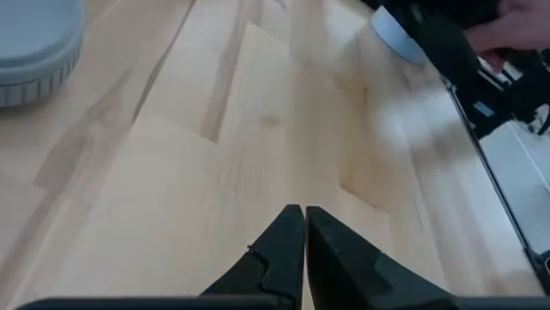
How far are the surface at 116,25 and the surface at 187,290 from each other? -> Roughly 15.6 centimetres
Give the depth of the surface at 187,290 relative to the camera. -> Roughly 14.2 centimetres
Check which of the surface at 116,25 and the surface at 337,285 is farther from the camera. -> The surface at 116,25
From the viewpoint of this shot, is the surface at 3,143 under 6 centimetres away? -> Nope
